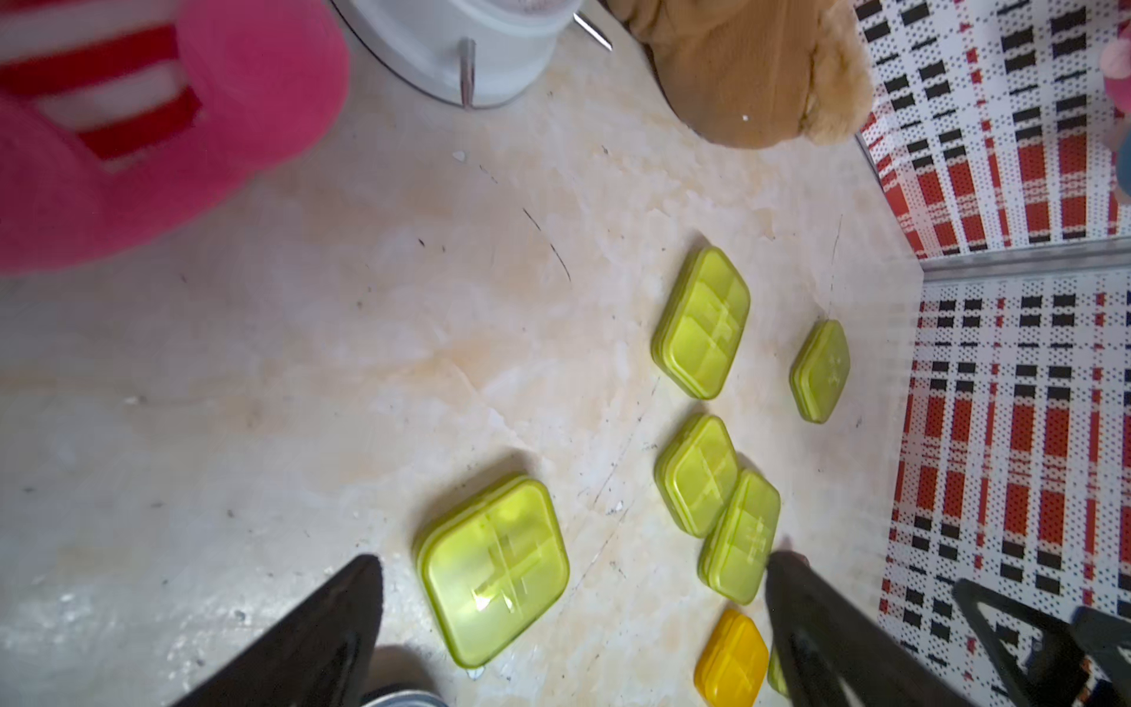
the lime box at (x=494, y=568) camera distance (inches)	7.7
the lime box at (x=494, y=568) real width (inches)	2.8
